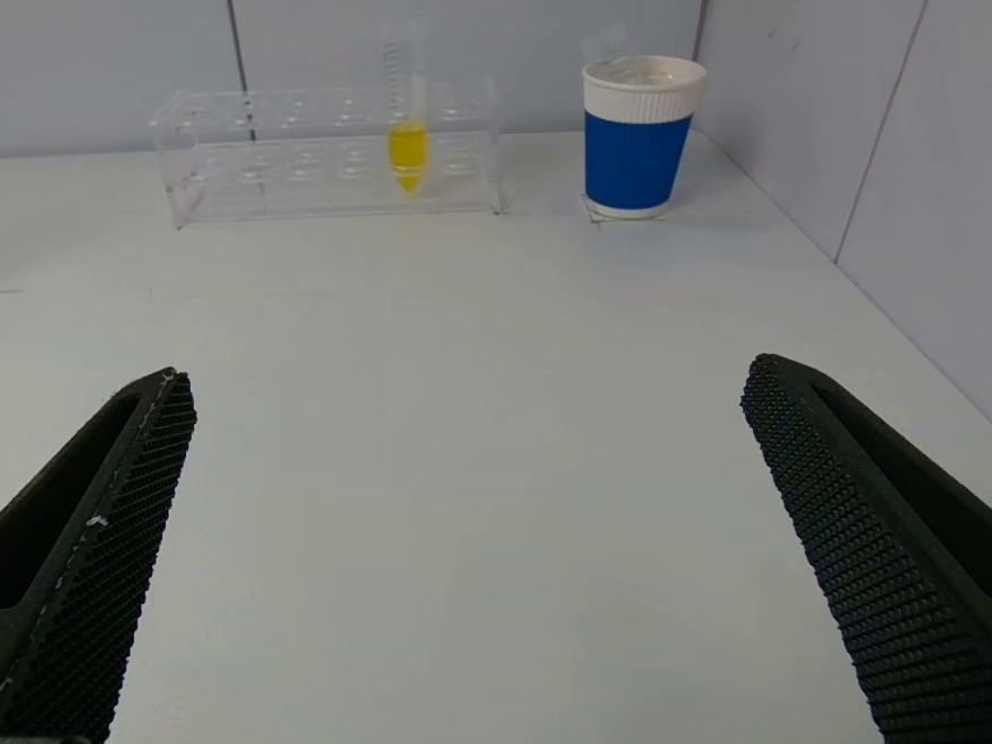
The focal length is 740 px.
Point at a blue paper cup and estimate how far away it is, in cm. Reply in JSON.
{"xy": [639, 88], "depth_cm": 44.5}
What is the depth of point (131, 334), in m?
0.416
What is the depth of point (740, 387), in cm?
35.1
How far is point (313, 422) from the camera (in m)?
0.345
